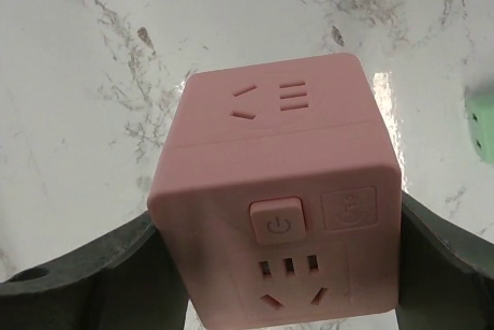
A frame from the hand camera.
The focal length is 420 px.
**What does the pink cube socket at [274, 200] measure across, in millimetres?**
58 millimetres.

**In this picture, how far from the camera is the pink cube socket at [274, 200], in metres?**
0.096 metres.

